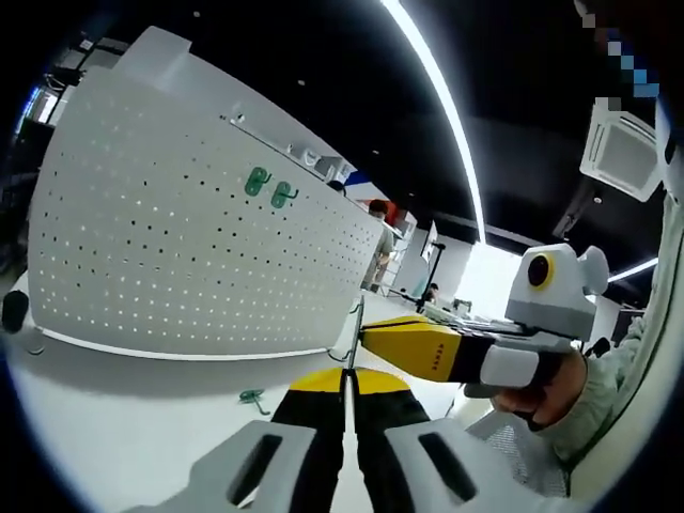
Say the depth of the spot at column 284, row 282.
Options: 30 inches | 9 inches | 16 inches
16 inches
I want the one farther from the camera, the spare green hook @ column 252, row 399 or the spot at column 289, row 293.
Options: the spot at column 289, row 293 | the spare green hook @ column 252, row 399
the spot at column 289, row 293
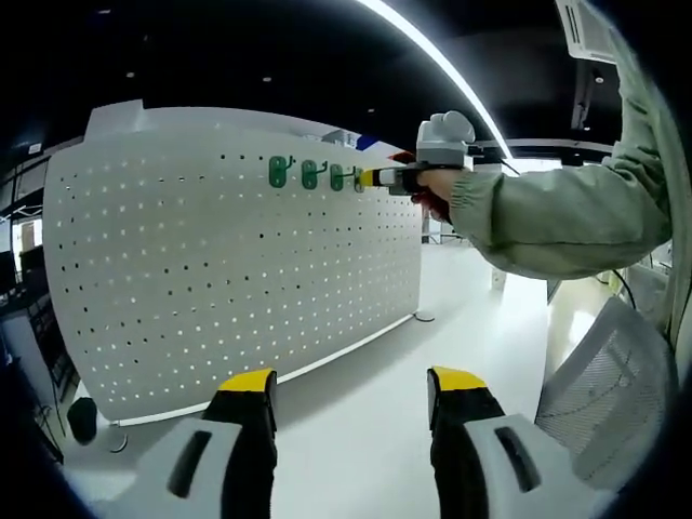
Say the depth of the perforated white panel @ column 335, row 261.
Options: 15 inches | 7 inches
15 inches
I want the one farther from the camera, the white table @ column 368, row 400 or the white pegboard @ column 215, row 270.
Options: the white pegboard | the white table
the white table
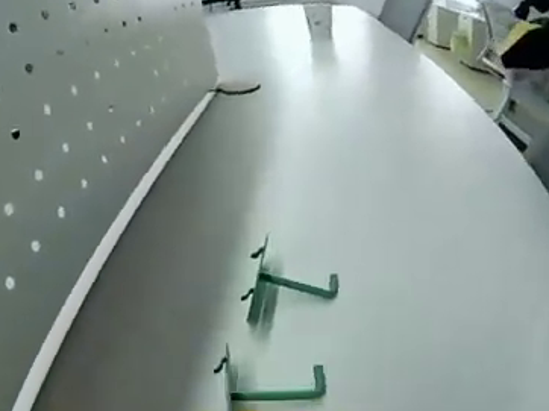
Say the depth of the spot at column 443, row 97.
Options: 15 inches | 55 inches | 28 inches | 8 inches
15 inches
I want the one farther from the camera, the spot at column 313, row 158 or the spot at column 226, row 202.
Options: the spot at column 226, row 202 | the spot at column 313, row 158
the spot at column 313, row 158
